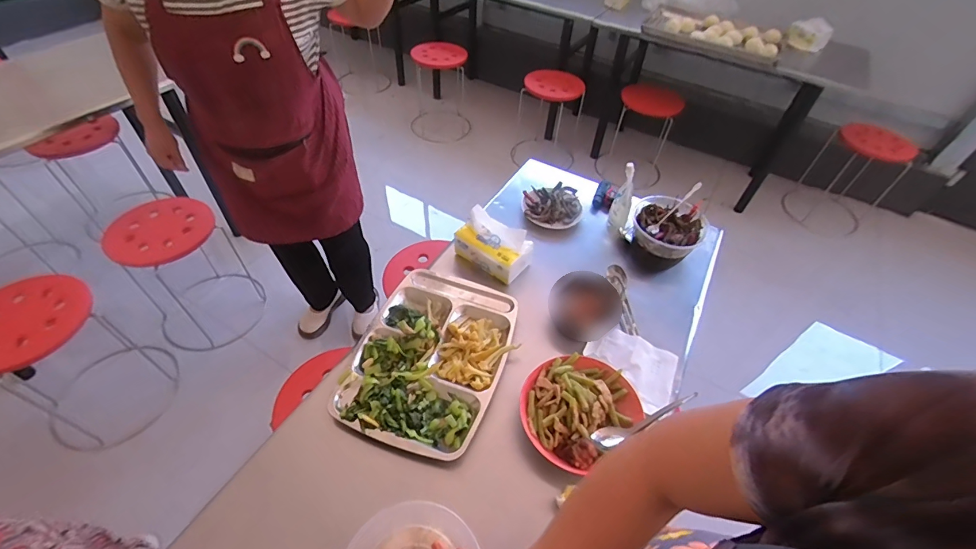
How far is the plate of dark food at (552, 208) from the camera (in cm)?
105.0
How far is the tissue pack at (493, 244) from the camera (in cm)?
90.6
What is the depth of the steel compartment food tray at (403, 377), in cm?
75.9
